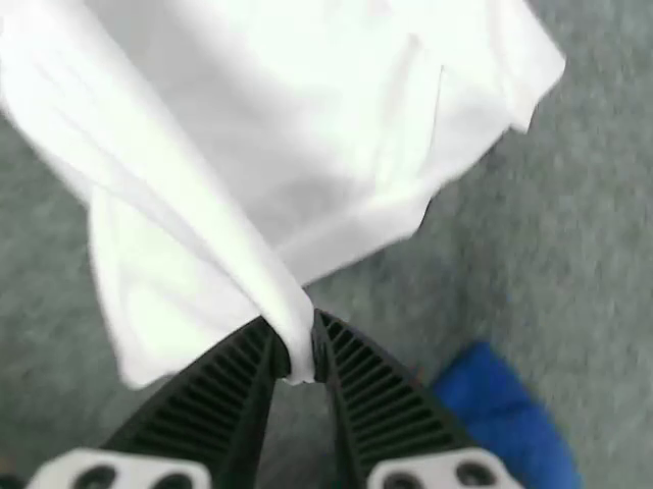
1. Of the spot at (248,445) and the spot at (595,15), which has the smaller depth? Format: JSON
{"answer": "spot at (248,445)"}
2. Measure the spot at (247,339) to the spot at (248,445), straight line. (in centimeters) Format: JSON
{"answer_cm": 2.7}
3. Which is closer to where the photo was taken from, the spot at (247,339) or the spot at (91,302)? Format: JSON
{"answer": "spot at (247,339)"}
